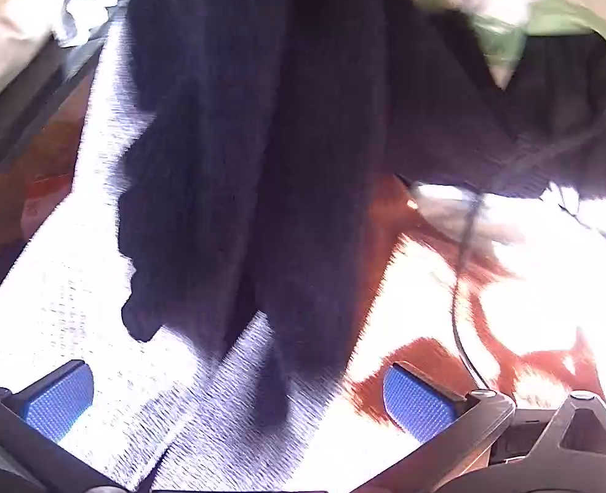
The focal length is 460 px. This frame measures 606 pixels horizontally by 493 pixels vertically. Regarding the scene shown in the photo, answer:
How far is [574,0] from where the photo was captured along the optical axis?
258 millimetres

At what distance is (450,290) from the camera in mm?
247

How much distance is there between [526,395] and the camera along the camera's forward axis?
8.42 inches

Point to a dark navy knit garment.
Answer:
(253, 108)

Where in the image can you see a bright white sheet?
(63, 292)

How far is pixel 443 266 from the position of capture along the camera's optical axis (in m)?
0.25

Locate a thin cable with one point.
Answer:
(454, 312)

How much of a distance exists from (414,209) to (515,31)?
0.15 m

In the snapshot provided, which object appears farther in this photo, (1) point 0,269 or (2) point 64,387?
(1) point 0,269

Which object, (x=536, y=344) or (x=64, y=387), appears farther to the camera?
(x=536, y=344)

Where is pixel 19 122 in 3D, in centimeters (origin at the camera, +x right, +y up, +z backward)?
(-25.0, 11.5, -34.5)

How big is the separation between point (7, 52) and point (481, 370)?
18.72 inches

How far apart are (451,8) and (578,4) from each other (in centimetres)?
10.0

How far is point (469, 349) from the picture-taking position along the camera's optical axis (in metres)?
0.23

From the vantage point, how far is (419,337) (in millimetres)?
237

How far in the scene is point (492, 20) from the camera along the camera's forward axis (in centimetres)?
28.1

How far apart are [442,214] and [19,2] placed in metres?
0.42

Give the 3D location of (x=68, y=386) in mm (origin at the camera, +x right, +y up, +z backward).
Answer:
(-62, -38, -108)

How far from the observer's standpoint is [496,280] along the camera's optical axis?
249 millimetres
